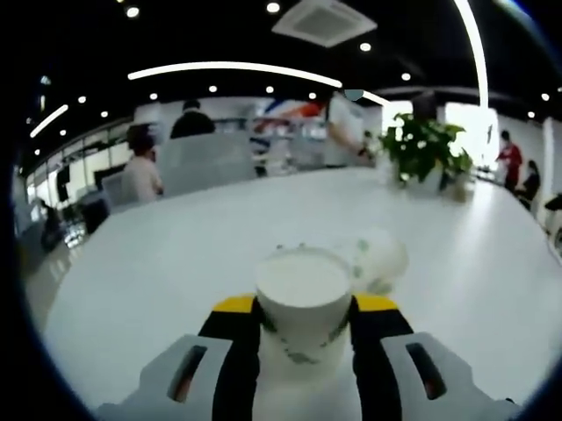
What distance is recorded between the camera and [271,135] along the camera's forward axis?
4.91 m

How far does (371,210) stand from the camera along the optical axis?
17.22 inches

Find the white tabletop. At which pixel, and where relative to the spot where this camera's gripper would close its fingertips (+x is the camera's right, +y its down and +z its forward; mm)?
[159, 263], offset (-226, 28, 110)

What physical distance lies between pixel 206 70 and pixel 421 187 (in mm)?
5043

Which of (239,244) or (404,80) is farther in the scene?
(404,80)

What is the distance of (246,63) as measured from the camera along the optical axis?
2.37 m

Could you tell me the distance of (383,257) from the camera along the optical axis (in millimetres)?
153

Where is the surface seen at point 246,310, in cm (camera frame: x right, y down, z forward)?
(-2.8, 4.9, 8.5)

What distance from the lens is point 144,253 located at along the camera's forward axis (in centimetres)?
25.7

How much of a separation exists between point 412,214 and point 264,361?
439 millimetres

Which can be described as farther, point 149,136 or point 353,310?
point 149,136

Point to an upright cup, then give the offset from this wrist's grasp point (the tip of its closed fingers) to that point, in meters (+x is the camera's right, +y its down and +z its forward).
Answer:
(302,303), offset (0.004, -0.011, -0.047)

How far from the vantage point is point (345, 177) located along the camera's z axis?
87.6cm

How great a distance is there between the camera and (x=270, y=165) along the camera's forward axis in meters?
2.46

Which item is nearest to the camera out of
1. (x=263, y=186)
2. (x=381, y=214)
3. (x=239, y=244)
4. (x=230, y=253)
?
(x=230, y=253)

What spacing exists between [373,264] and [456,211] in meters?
0.48

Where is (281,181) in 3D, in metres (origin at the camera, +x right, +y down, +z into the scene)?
(-0.078, -0.144, 0.789)

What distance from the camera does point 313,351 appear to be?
0.279 ft

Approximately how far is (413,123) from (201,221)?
67.8 cm
